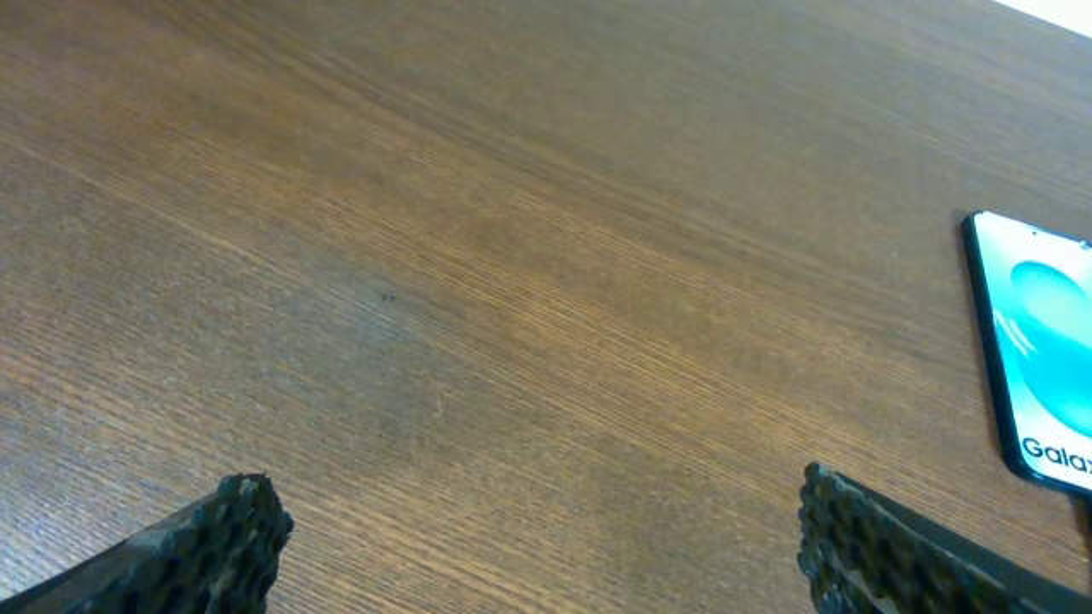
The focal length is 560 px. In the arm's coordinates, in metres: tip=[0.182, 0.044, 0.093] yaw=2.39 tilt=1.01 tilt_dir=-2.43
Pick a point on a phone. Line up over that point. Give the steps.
Phone: pixel (1029, 265)
Going straight down, the gripper lands at: (490, 569)
Error right in the picture ≈ 0.278 m
Error up in the picture ≈ 0.153 m
Picture right, in the arm's axes = (cos(yaw), sin(yaw)) = (cos(2.39), sin(2.39)) = (-0.731, 0.683)
Picture up, in the arm's axes = (-sin(yaw), cos(yaw)) = (-0.683, -0.731)
Move = error right × picture right + error up × picture up = 0.278 × (-0.731, 0.683) + 0.153 × (-0.683, -0.731) = (-0.308, 0.078) m
Target = tip + move = (0.182, 0.044) + (-0.308, 0.078) = (-0.126, 0.122) m
Length of the move = √((-0.308)² + 0.078²) = 0.318 m
Lined up before moving (within 0.02 m)? 0.318 ≥ 0.02, so no
